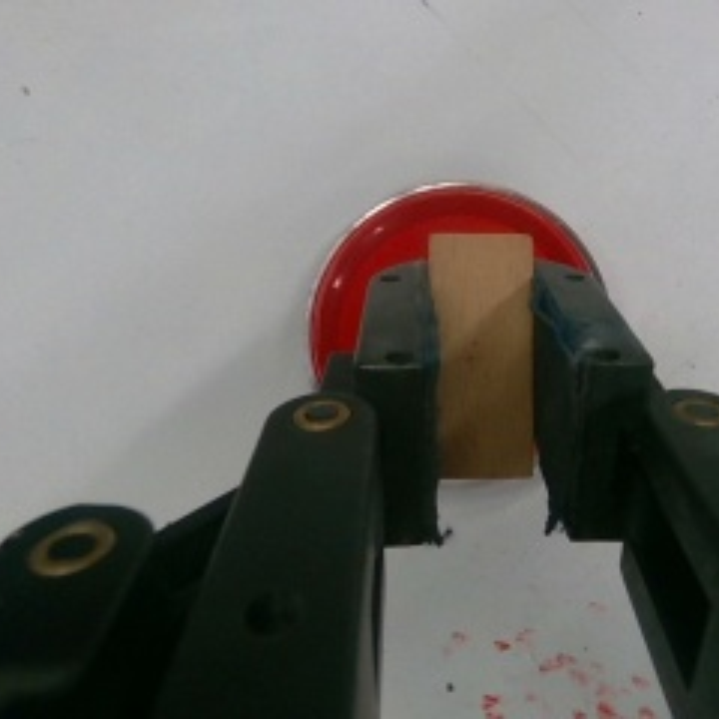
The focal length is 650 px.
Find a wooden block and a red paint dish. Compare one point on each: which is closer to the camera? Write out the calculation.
Wooden block: at (480, 262), depth ≈ 9.6 cm
Red paint dish: at (384, 244), depth ≈ 17.4 cm
Comparison: 9.6 < 17.4
Closer to the camera: wooden block
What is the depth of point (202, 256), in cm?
19.4
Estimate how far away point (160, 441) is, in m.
0.190
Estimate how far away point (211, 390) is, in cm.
19.0
